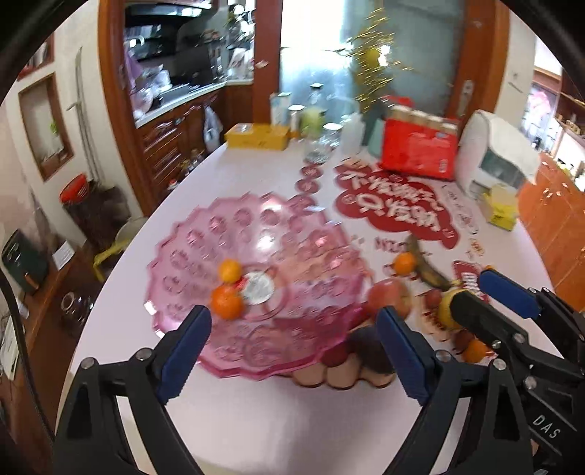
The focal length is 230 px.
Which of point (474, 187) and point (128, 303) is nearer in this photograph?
point (128, 303)

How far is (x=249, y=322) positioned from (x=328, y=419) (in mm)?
165

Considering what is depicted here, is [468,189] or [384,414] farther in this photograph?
[468,189]

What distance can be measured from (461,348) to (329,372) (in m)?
0.216

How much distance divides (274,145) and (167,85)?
129.4cm

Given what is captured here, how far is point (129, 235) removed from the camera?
3.668ft

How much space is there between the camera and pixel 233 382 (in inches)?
9.16

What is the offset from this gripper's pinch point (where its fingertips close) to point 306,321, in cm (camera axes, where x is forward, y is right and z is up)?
(13.6, 1.9, -5.6)

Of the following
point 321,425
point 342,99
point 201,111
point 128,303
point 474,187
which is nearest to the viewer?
point 321,425

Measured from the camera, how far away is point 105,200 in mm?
1001

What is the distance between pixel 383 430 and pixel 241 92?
94.54 inches

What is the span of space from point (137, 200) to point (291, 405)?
1383mm

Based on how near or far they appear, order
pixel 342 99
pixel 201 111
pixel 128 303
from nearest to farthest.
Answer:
pixel 128 303, pixel 342 99, pixel 201 111

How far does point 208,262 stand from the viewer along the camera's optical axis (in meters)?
0.323

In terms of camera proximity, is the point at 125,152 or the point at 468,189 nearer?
the point at 468,189

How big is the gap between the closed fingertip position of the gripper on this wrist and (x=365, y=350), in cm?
16.2

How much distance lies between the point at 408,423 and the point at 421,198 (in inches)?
20.41

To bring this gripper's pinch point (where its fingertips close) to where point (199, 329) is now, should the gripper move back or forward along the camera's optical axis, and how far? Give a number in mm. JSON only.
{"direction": "back", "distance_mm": 34}

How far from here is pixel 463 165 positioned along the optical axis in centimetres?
54.7

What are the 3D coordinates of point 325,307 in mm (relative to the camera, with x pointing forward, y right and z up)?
(269, 43, -73)

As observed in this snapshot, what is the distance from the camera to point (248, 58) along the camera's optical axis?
1.736 m

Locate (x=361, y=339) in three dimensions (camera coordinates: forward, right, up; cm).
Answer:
(24.5, 8.5, -11.0)

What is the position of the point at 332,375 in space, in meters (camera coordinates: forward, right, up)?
(0.245, 0.052, -0.159)

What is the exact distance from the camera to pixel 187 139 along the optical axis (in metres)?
1.450

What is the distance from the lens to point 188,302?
0.267 m

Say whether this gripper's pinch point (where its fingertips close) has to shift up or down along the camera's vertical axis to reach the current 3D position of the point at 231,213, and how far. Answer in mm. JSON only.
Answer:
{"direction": "up", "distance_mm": 91}

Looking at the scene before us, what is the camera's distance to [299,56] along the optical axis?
543mm
